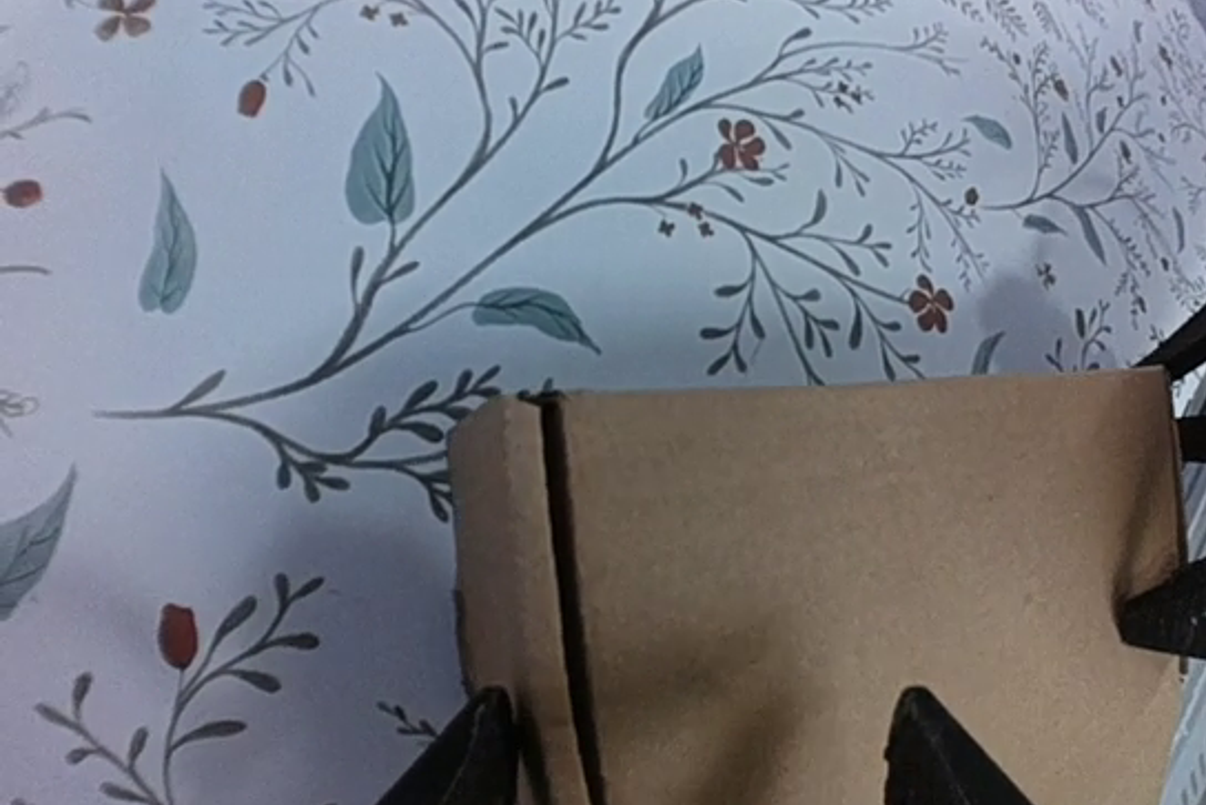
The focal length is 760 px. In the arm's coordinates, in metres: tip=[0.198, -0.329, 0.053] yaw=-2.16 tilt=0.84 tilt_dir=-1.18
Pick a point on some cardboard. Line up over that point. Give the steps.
Cardboard: at (712, 582)
Going straight down, the gripper lands at: (689, 723)
Gap right in the picture ≈ 0.003 m
Gap up in the picture ≈ 0.020 m
Picture right, in the arm's axes = (cos(yaw), sin(yaw)) = (cos(-2.16), sin(-2.16)) = (-0.556, -0.831)
Picture up, in the arm's axes = (-sin(yaw), cos(yaw)) = (0.831, -0.556)
Move = gap right × picture right + gap up × picture up = 0.003 × (-0.556, -0.831) + 0.020 × (0.831, -0.556) = (0.015, -0.014) m
Goal = tip + move = (0.198, -0.329) + (0.015, -0.014) = (0.213, -0.343) m
Distance to move = √(0.015² + (-0.014)²) = 0.021 m
Lined up before the move (within 0.02 m)? 0.021 ≥ 0.02, so no
